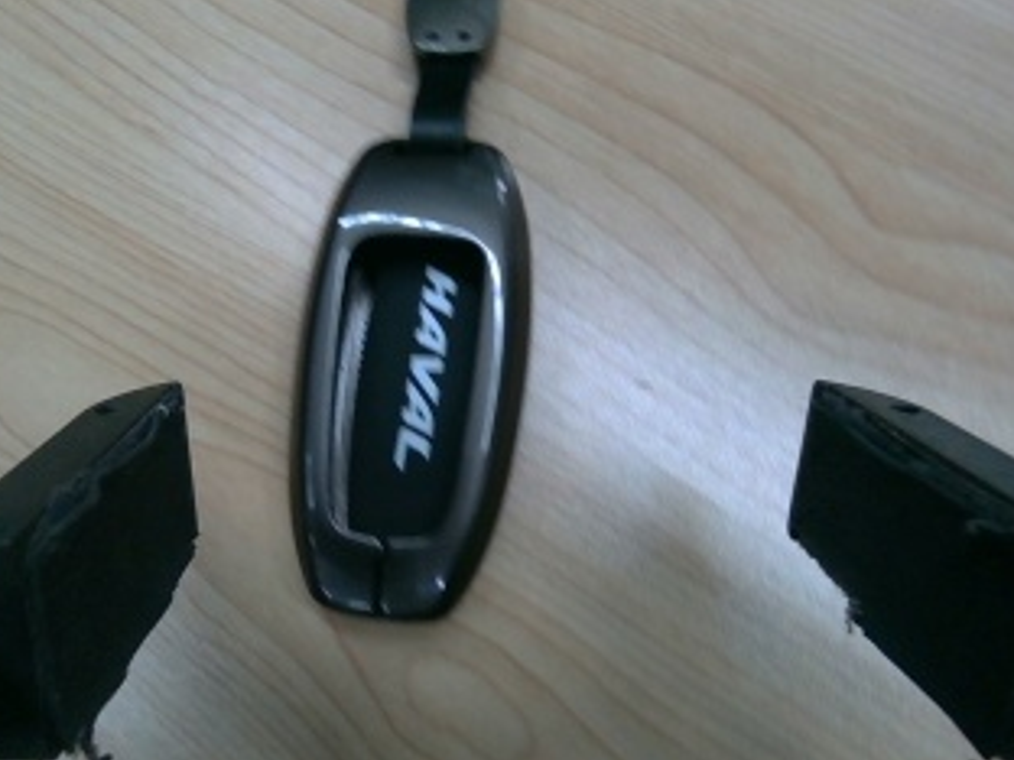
Please, the length of the glossy dark key fob? Measure in mm.
87 mm.
will need to grip the glossy dark key fob, how wide is it
Measure in mm.
39 mm.
Guess how far the glossy dark key fob is from the lens. Measure in mm.
129 mm.
